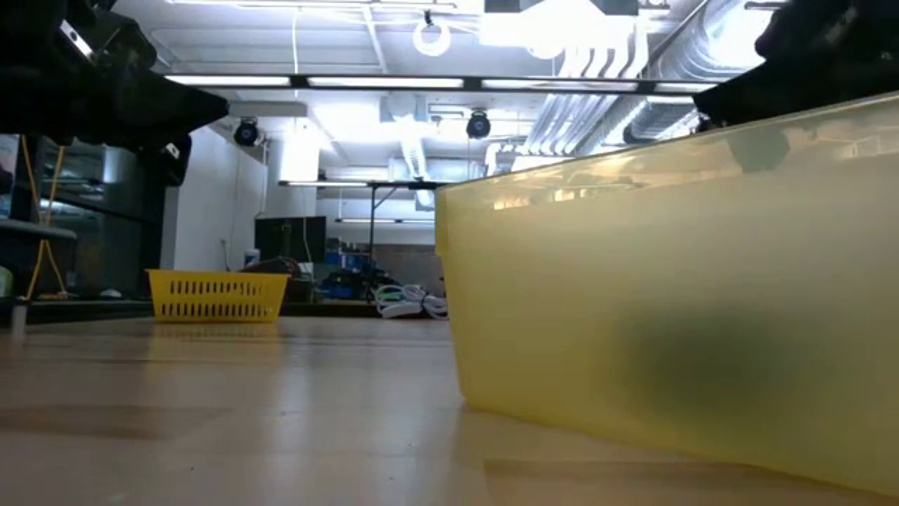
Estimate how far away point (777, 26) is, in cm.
42.1
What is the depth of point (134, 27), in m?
0.402
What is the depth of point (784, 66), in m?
0.383
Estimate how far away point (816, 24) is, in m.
0.395
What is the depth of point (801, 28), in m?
0.401
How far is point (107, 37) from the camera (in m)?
0.380
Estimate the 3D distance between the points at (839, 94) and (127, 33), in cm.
59.8
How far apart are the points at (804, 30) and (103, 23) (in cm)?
59.9
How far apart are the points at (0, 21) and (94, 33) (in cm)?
6.3
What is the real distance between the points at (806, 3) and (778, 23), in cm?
2.6
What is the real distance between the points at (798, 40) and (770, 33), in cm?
3.0
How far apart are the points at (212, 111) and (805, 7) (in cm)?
51.6
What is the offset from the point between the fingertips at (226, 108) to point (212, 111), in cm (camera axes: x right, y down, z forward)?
-0.7, 0.5, -0.9
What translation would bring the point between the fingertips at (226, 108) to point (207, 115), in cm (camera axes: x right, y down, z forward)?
-1.3, 0.8, -0.7
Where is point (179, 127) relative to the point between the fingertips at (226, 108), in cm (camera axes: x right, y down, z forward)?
-3.8, 1.7, -0.6
